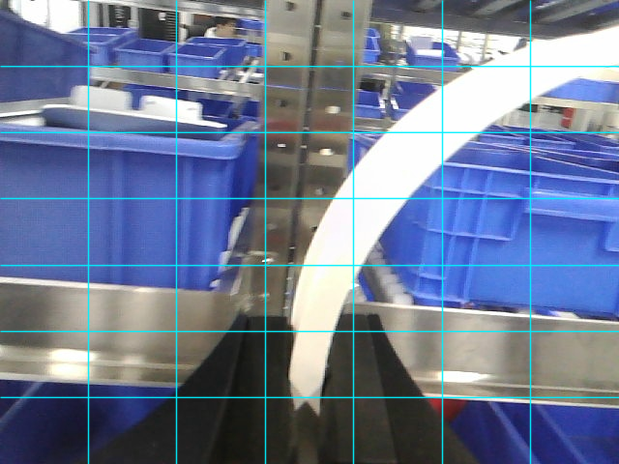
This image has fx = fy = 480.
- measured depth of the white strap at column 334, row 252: 3.8 in.
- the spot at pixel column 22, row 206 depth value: 17.6 in.
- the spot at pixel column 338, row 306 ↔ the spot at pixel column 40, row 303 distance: 17.0 in.
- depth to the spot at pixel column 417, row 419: 3.0 in.
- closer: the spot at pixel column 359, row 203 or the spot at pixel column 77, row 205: The spot at pixel column 359, row 203.
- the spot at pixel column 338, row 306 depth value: 3.7 in.
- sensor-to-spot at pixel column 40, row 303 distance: 17.4 in.
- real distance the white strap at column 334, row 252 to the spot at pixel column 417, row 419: 1.3 in.
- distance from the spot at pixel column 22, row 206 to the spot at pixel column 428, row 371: 16.9 in.
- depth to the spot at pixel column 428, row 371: 19.6 in.
